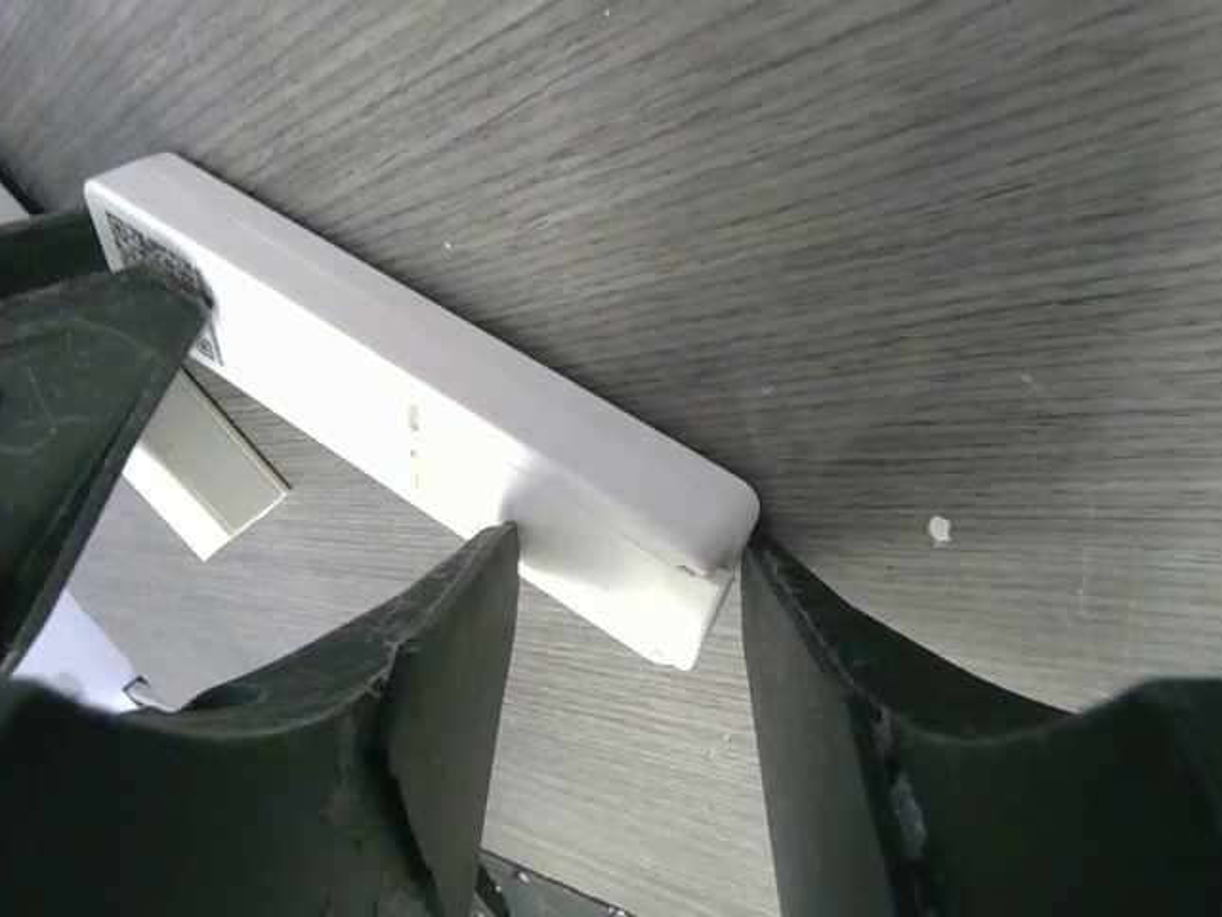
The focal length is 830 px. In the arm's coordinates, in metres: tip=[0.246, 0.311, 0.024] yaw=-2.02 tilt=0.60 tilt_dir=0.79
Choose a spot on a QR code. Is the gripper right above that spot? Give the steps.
QR code: pixel (142, 249)
Where the gripper would land: (627, 554)
Offset right in the picture: about -0.110 m
Offset up in the picture: about 0.035 m
Picture right, in the arm's axes = (cos(yaw), sin(yaw)) = (cos(-2.02), sin(-2.02)) = (-0.434, -0.901)
Picture up, in the arm's axes = (-sin(yaw), cos(yaw)) = (0.901, -0.434)
Move = offset right * picture right + offset up * picture up = -0.110 * (-0.434, -0.901) + 0.035 * (0.901, -0.434) = (0.079, 0.084) m
Goal = tip + move = (0.246, 0.311) + (0.079, 0.084) = (0.325, 0.395) m
Length of the move = sqrt(0.079^2 + 0.084^2) = 0.115 m
Lined up (within 0.02 m)? 0.115 >= 0.02, so no
